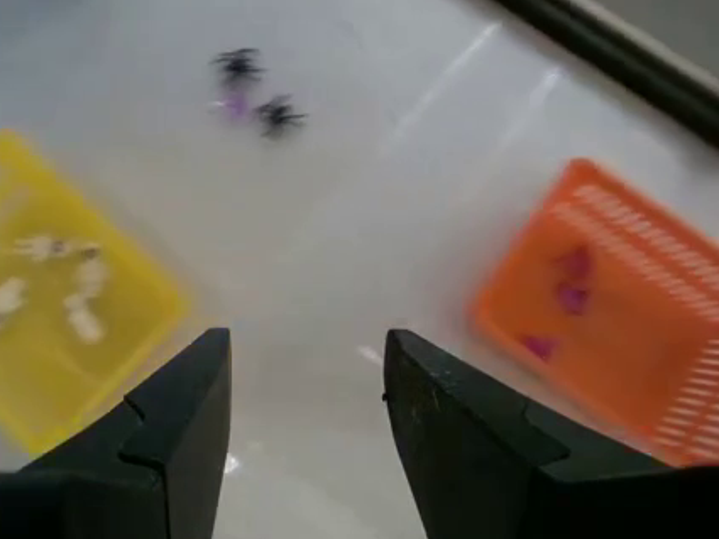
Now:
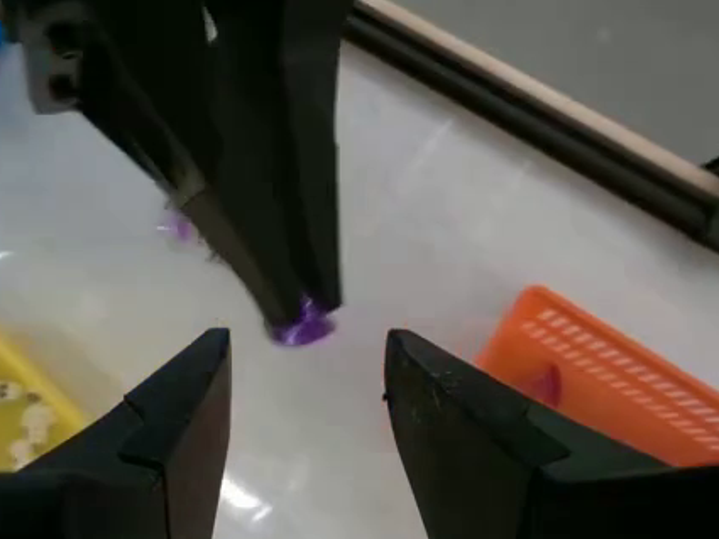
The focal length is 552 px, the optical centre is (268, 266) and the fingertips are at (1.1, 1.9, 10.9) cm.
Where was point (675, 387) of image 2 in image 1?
[699, 256]
